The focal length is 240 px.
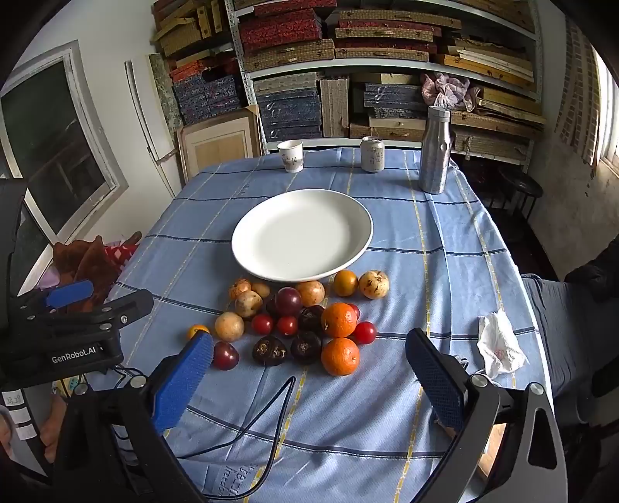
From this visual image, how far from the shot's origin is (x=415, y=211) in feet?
1.534

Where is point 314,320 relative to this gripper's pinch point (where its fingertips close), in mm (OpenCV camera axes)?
(3, 40, 184)

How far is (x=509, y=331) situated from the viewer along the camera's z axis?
24.8cm

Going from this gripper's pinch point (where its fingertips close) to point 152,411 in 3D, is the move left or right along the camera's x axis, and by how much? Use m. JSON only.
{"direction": "left", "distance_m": 0.056}

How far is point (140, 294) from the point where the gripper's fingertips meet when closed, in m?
0.120

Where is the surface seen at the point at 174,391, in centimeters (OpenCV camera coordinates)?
(-5.3, 5.0, 7.2)

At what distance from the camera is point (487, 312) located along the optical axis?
29.1 cm

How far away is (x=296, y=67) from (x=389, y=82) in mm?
539

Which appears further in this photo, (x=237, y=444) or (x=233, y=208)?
(x=233, y=208)

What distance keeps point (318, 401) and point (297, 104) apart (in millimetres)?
1502

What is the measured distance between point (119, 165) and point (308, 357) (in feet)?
5.083

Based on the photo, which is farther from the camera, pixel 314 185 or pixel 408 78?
pixel 408 78

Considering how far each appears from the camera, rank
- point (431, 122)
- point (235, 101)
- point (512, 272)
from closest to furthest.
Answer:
point (512, 272)
point (431, 122)
point (235, 101)

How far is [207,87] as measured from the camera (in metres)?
1.190

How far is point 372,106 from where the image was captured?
1138 mm

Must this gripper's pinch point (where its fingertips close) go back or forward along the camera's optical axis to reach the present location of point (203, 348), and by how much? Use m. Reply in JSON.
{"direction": "back", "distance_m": 0.027}

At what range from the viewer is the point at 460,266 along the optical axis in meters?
0.358

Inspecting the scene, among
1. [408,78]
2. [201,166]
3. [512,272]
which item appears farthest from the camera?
[201,166]

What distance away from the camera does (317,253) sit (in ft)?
1.349

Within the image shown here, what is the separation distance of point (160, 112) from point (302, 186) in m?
1.450

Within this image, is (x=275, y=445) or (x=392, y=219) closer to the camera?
(x=275, y=445)

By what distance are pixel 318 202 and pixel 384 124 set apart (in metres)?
1.072

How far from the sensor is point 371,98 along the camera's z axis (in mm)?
1104

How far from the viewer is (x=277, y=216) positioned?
49.5cm

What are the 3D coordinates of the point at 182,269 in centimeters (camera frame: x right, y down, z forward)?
(-26.8, 1.3, 44.5)

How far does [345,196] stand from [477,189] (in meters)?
1.484

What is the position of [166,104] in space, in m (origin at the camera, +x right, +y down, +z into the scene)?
(-1.035, -1.140, 1.182)
